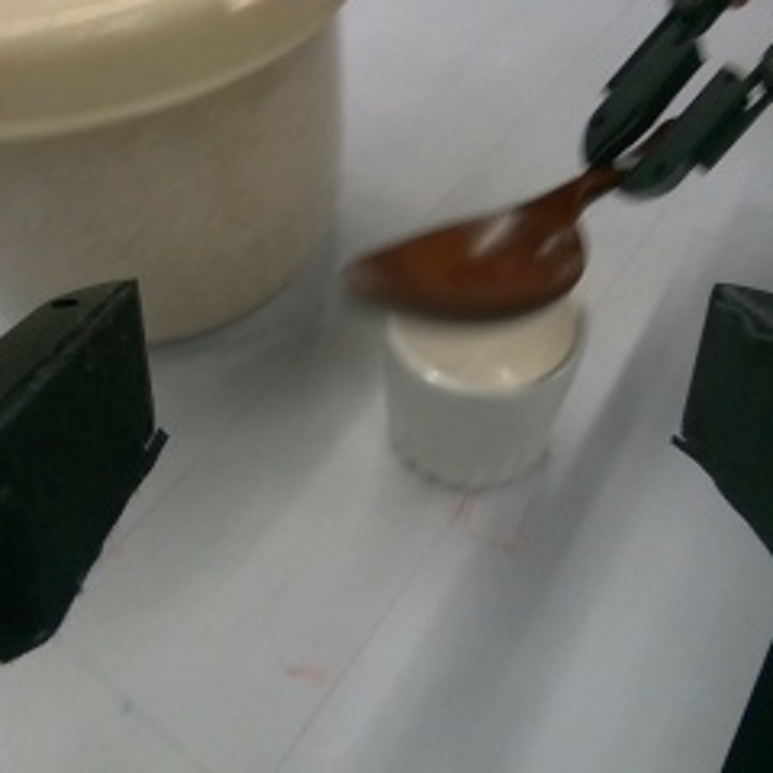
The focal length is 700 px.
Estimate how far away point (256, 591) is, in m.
0.242
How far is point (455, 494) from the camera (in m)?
0.262
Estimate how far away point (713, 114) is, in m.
0.181
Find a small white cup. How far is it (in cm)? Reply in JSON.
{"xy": [481, 375], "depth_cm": 21.0}
